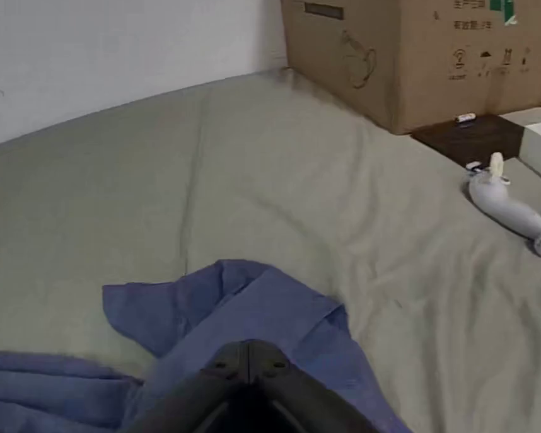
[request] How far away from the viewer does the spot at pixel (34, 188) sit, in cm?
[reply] The depth of the spot at pixel (34, 188) is 62.1cm.
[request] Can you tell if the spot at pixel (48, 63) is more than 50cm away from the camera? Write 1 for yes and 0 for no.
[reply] 1
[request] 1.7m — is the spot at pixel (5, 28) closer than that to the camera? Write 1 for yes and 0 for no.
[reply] 1
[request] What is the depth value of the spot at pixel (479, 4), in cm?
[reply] Along the camera's viewing axis, the spot at pixel (479, 4) is 53.7cm out.
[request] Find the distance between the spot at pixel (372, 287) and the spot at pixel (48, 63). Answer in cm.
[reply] distance from the spot at pixel (372, 287) to the spot at pixel (48, 63) is roughly 104.2cm
